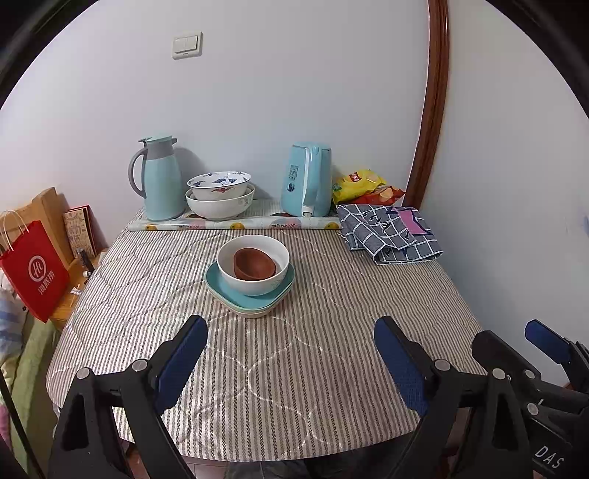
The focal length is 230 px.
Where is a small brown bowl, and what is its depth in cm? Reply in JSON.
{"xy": [252, 265], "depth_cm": 39.0}
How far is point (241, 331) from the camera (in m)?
0.345
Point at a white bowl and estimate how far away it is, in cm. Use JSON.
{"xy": [268, 245], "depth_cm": 41.5}
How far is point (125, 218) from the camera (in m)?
0.682
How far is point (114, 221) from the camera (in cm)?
67.9
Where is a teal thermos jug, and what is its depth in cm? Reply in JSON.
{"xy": [162, 192], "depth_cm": 53.2}
